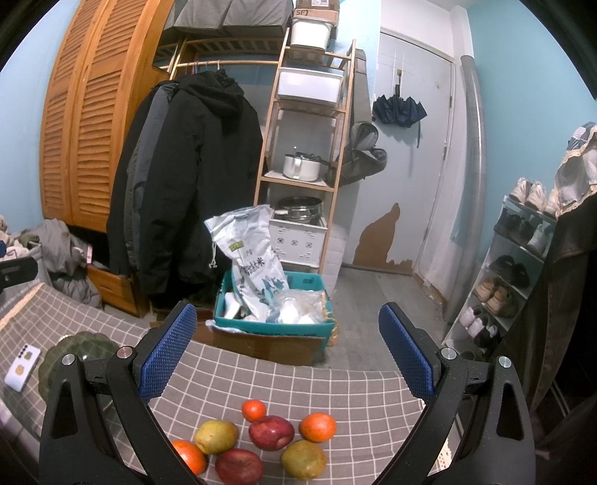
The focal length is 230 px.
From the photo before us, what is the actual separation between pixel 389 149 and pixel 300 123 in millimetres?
817

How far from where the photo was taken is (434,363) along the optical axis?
59mm

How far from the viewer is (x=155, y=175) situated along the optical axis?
0.585 meters

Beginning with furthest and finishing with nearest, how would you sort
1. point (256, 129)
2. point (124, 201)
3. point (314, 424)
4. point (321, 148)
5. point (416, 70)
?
1. point (416, 70)
2. point (321, 148)
3. point (256, 129)
4. point (124, 201)
5. point (314, 424)

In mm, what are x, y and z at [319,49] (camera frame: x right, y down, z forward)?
(121, -770, 677)

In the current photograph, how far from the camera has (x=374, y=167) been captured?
81.3cm

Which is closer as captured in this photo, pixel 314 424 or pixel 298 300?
pixel 314 424

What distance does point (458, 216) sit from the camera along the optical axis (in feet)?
4.509

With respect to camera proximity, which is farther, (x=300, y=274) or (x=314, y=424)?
(x=300, y=274)

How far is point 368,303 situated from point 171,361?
1458mm

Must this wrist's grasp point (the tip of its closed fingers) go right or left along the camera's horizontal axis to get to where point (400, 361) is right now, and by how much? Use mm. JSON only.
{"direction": "right", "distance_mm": 45}

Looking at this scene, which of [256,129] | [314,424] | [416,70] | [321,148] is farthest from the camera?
[416,70]

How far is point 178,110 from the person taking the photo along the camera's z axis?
0.572 meters

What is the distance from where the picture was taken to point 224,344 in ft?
2.075

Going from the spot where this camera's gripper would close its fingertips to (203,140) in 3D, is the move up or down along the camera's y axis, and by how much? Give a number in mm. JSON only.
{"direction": "up", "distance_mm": 353}

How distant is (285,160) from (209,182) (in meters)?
0.346

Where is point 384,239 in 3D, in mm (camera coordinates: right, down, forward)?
(759, -15, 1721)

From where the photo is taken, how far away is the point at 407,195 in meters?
1.580

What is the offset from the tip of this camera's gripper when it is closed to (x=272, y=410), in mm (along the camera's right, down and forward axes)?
(-33, 290, 228)

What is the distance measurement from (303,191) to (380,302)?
884mm

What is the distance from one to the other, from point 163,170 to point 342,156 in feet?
1.992

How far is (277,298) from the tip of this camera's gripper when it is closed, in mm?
563

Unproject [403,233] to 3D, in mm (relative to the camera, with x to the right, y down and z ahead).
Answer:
(920, -66, 1694)

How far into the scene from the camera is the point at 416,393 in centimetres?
6.1

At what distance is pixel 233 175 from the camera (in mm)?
765

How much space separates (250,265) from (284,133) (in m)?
0.695

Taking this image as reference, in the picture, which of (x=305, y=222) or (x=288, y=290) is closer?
(x=288, y=290)
